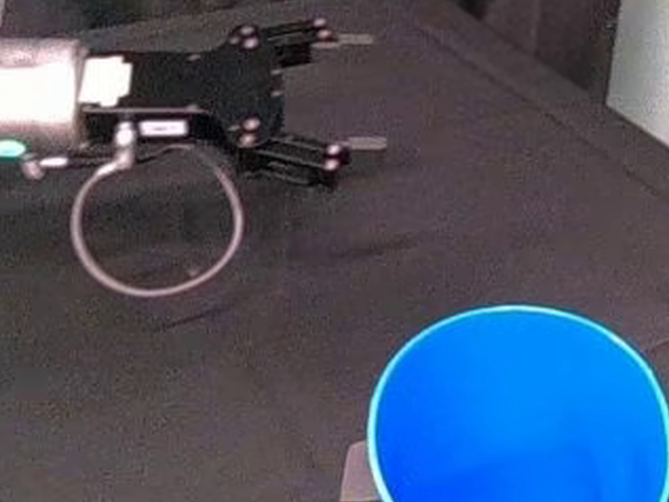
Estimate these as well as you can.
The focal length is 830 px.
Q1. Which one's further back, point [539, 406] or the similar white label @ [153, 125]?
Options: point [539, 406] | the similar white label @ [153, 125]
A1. the similar white label @ [153, 125]

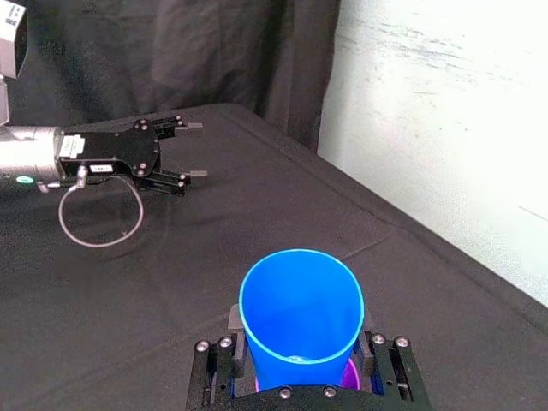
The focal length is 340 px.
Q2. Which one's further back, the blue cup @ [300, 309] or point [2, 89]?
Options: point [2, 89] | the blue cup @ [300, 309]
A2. point [2, 89]

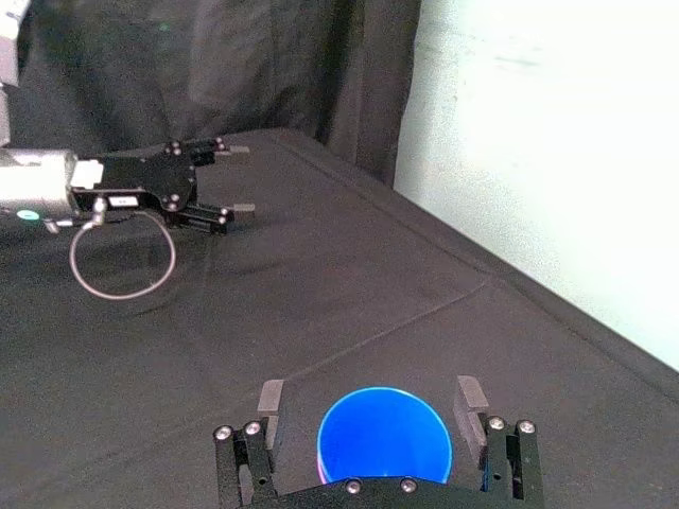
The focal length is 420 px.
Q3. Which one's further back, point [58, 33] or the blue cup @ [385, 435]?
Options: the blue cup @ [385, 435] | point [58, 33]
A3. point [58, 33]

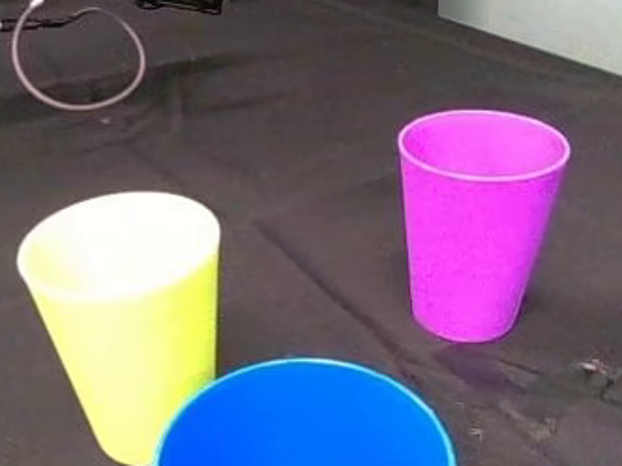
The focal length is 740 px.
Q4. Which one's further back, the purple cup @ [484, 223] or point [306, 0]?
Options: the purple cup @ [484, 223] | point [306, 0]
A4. point [306, 0]

